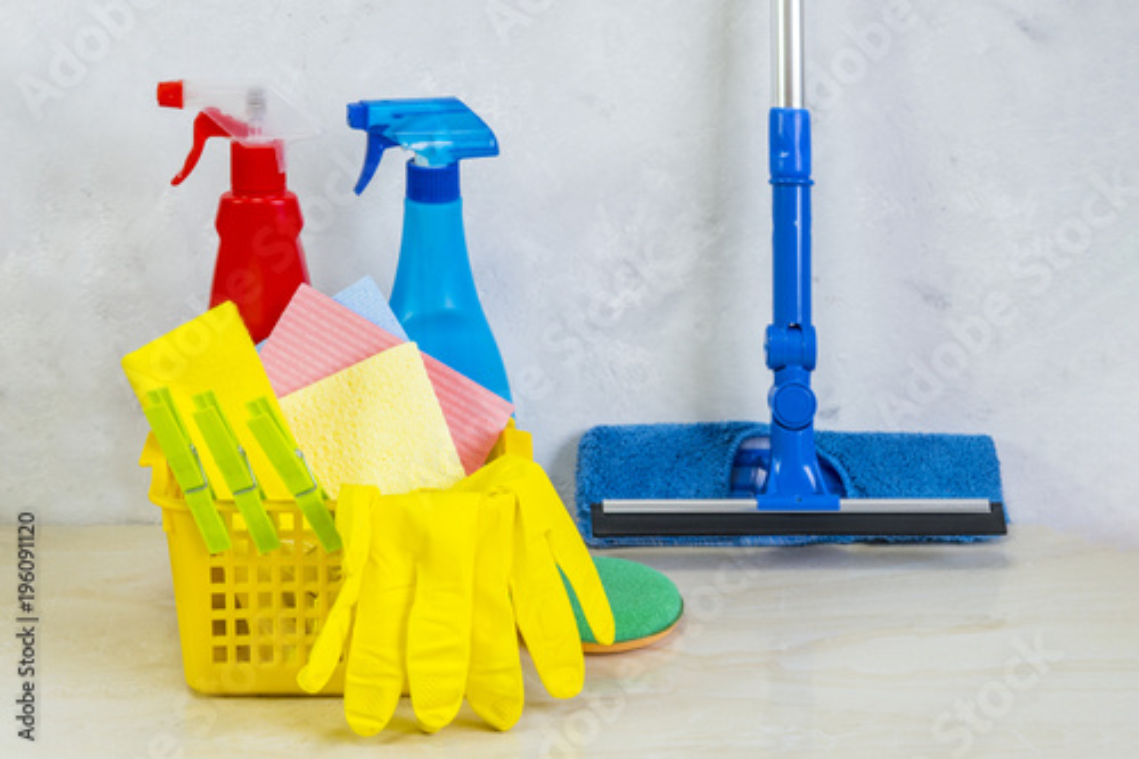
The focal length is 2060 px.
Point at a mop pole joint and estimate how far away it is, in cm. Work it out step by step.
Location: (793, 327)
Edges: (789, 108), (793, 509)
Size in the image = √((793 − 789)² + (509 − 108)²) = 401 px
Physical size ≈ 26.5 cm
Distance from the camera = focal length × physical size ÷ size in the image = 2060 × 26.5 ÷ 401 = 136.1 cm
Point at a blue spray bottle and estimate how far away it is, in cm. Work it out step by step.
Location: (436, 229)
Edges: (411, 101), (465, 374)
Size in the image = √((465 − 411)² + (374 − 101)²) = 278 px
Physical size ≈ 17.5 cm
Distance from the camera = focal length × physical size ÷ size in the image = 2060 × 17.5 ÷ 278 = 129.7 cm
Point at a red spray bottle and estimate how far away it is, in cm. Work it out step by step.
Location: (249, 197)
Edges: (231, 87), (267, 336)
Size in the image = √((267 − 231)² + (336 − 87)²) = 252 px
Physical size ≈ 15.6 cm
Distance from the camera = focal length × physical size ÷ size in the image = 2060 × 15.6 ÷ 252 = 127.5 cm
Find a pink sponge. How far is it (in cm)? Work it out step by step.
Location: (356, 340)
Edges: (279, 324), (504, 427)
Size in the image = √((504 − 279)² + (427 − 324)²) = 247 px
Physical size ≈ 15.0 cm
Distance from the camera = focal length × physical size ÷ size in the image = 2060 × 15.0 ÷ 247 = 125.1 cm
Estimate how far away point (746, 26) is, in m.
1.391
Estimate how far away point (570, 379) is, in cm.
144.2
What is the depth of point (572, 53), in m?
1.391
